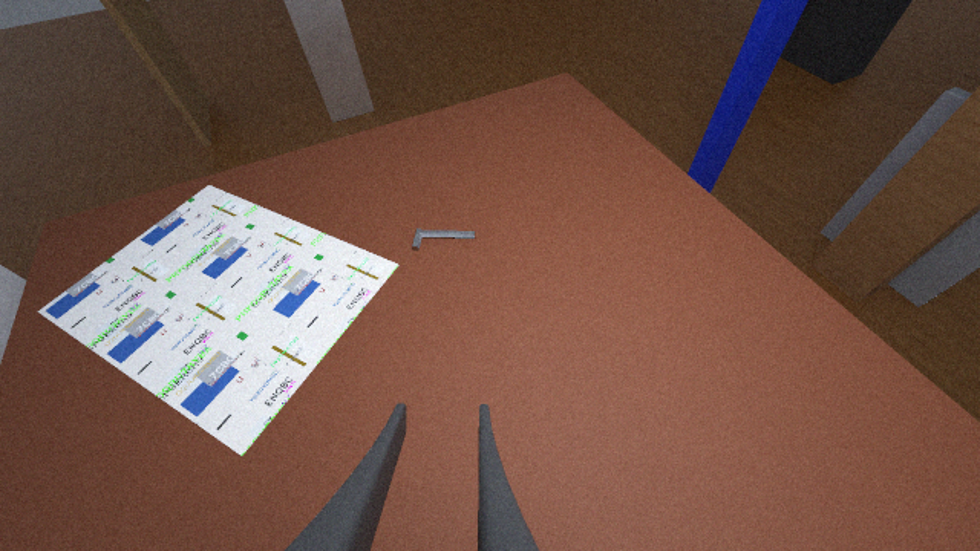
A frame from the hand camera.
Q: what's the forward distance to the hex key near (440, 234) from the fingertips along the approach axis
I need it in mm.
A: about 326 millimetres
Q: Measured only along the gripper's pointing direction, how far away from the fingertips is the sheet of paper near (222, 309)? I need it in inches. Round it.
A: about 11 inches
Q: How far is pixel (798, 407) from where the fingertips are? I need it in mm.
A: about 327 millimetres
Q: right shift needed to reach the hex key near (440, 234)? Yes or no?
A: no
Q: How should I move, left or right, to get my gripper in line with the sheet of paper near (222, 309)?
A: left
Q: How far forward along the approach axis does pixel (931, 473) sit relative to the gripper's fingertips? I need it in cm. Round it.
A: about 14 centimetres
